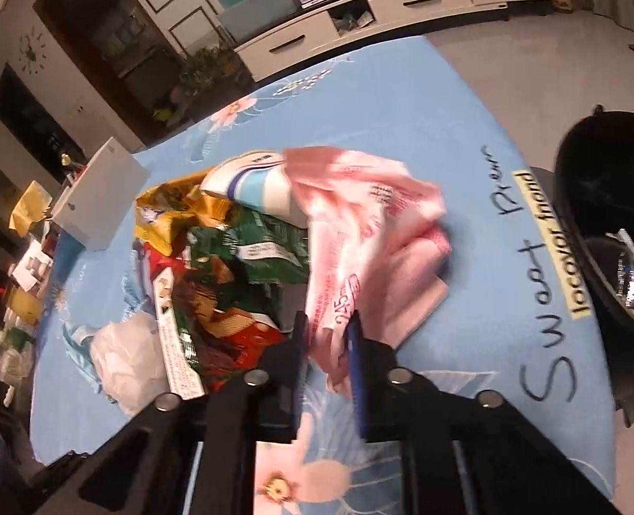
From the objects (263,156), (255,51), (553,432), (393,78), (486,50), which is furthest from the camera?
(255,51)

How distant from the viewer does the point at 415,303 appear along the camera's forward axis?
146mm

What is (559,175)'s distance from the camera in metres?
0.139

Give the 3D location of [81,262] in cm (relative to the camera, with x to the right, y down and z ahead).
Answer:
(-48.3, 1.6, 47.0)

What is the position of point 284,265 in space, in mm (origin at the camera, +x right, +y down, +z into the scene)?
(-19, 5, 170)

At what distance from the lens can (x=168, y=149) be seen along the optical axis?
1.774 ft

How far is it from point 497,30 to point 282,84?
5.022 feet

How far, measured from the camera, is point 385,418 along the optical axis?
66mm

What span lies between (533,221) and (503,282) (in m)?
0.046

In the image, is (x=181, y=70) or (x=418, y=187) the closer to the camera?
(x=418, y=187)

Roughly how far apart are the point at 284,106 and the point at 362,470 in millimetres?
418

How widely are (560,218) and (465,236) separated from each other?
0.215ft

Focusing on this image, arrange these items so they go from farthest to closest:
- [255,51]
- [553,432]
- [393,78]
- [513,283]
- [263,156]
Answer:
[255,51] → [393,78] → [263,156] → [513,283] → [553,432]

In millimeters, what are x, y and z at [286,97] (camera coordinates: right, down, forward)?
(-48, -238, 399)

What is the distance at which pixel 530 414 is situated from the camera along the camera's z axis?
0.324ft

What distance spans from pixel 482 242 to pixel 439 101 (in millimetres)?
167

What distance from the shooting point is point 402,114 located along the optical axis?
10.03 inches

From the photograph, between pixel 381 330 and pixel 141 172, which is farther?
pixel 141 172

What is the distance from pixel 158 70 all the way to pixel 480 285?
3846mm

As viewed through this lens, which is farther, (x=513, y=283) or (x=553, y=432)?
(x=513, y=283)

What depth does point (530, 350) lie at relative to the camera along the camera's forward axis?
4.50 inches

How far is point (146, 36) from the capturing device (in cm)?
245.4

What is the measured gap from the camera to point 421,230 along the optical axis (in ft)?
0.445
